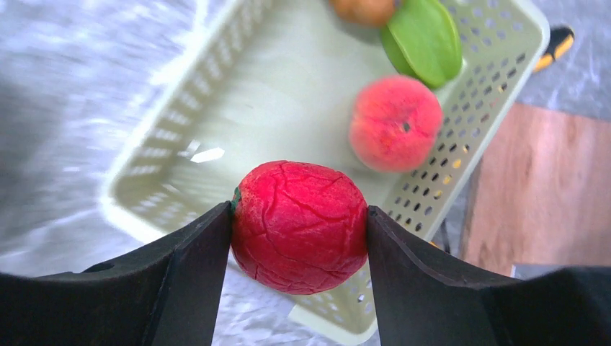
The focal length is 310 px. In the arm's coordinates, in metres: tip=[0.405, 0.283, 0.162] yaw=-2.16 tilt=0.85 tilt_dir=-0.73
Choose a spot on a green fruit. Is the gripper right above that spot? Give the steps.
Green fruit: pixel (418, 35)
Going straight down, the gripper lands at: (299, 210)
Error right in the picture: about 0.113 m
Error up in the picture: about 0.128 m
Picture right, in the arm's axes = (cos(yaw), sin(yaw)) = (cos(-2.16), sin(-2.16)) = (-0.556, -0.831)
Picture up, in the arm's axes = (-sin(yaw), cos(yaw)) = (0.831, -0.556)
Move = error right * picture right + error up * picture up = 0.113 * (-0.556, -0.831) + 0.128 * (0.831, -0.556) = (0.044, -0.165) m
Target = tip + move = (0.405, 0.283) + (0.044, -0.165) = (0.449, 0.118) m
Distance to move = sqrt(0.044^2 + (-0.165)^2) = 0.171 m
Lined up (within 0.02 m)? 0.171 >= 0.02, so no
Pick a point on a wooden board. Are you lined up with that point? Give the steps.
Wooden board: pixel (537, 223)
Going straight down, the gripper lands at: (299, 210)
Error right in the picture: about 0.282 m
Error up in the picture: about -0.045 m
Picture right, in the arm's axes = (cos(yaw), sin(yaw)) = (cos(-2.16), sin(-2.16)) = (-0.556, -0.831)
Picture up, in the arm's axes = (-sin(yaw), cos(yaw)) = (0.831, -0.556)
Move = error right * picture right + error up * picture up = 0.282 * (-0.556, -0.831) + (-0.045) * (0.831, -0.556) = (-0.194, -0.209) m
Target = tip + move = (0.405, 0.283) + (-0.194, -0.209) = (0.211, 0.074) m
Distance to move = sqrt((-0.194)^2 + (-0.209)^2) = 0.285 m
Lined up (within 0.02 m)? 0.285 >= 0.02, so no
